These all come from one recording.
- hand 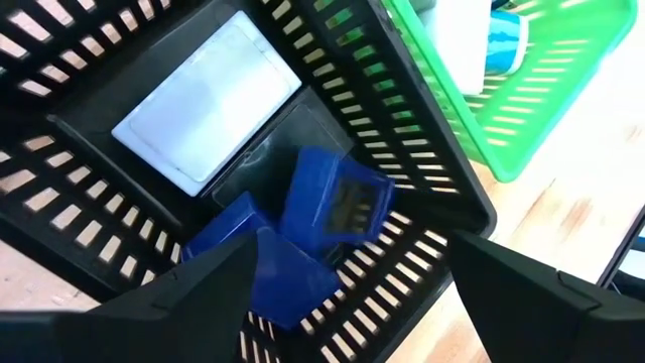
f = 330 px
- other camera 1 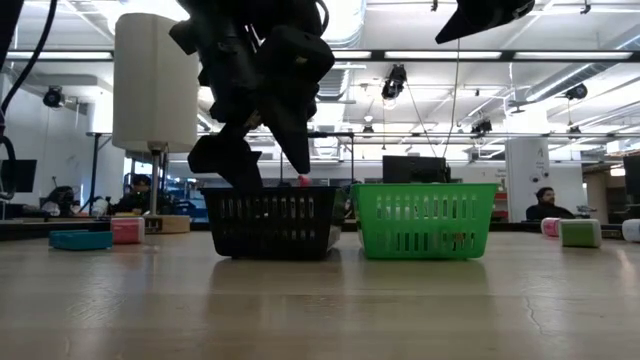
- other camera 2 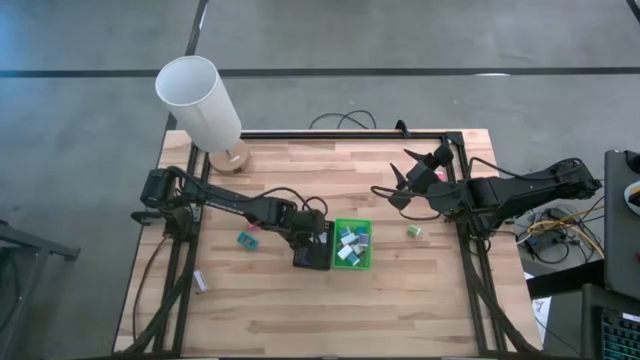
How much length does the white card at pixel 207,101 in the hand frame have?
Around 6.1 centimeters long.
